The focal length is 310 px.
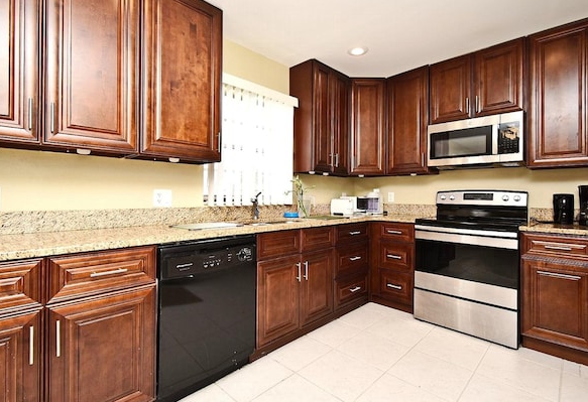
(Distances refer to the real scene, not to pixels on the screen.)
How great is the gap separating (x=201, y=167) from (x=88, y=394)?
5.14 feet

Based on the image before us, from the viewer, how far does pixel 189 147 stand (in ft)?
6.64

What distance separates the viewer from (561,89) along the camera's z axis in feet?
7.65

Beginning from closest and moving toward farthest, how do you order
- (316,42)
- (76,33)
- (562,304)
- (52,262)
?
(52,262) < (76,33) < (562,304) < (316,42)

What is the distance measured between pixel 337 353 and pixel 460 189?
210 centimetres

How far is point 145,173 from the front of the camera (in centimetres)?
218

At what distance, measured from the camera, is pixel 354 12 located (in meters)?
2.23

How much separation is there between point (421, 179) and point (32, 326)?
345 cm

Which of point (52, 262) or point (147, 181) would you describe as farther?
point (147, 181)

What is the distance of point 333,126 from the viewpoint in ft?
10.6

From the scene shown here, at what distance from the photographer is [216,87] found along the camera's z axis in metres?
2.17

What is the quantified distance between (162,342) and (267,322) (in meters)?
0.75

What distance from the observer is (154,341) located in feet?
5.18

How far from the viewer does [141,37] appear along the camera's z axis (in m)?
1.81

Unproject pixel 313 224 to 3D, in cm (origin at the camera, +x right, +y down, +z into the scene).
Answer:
(15, 18, 245)

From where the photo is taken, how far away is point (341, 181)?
3.84m

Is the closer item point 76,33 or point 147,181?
point 76,33

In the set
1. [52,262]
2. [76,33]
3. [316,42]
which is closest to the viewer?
[52,262]

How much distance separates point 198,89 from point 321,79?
4.73 ft

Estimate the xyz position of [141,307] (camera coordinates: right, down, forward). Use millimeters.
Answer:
(-749, 526, 1532)

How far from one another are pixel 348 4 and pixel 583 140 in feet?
6.52

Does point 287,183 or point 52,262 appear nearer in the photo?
point 52,262

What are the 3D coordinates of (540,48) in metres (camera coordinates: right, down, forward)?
(1.96, -1.21, 2.42)
